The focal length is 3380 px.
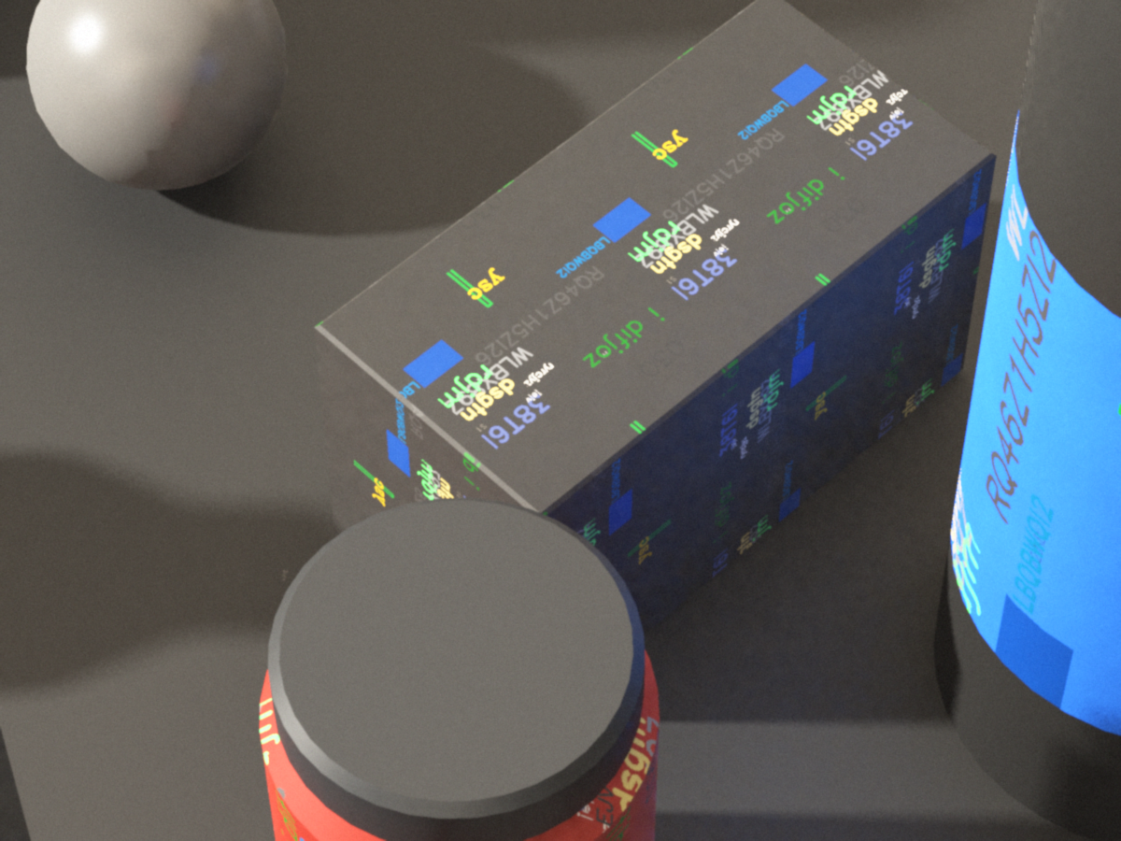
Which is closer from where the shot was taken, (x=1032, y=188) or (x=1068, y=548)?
(x=1032, y=188)

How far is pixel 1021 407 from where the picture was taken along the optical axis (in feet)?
1.905

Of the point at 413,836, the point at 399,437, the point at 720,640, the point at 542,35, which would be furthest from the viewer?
the point at 542,35

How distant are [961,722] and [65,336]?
212 millimetres

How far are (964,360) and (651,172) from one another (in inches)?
3.93

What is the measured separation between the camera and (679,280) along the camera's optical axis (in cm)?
64.8

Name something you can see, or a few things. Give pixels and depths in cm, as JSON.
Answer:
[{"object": "box", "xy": [674, 310], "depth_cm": 64.4}]

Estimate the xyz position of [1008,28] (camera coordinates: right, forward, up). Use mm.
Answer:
(104, 783, 91)

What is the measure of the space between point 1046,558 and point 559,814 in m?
0.110

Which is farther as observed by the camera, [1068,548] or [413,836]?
[1068,548]

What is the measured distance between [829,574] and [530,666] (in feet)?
0.519

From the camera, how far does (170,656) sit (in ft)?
2.243

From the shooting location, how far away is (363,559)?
1.842 ft

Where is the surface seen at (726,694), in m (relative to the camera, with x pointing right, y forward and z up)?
(0.033, 0.678, -0.055)

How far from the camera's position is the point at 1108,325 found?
0.541m

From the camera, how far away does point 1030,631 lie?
61.9cm

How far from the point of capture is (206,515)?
0.704m

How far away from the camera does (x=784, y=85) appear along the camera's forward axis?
2.223 ft
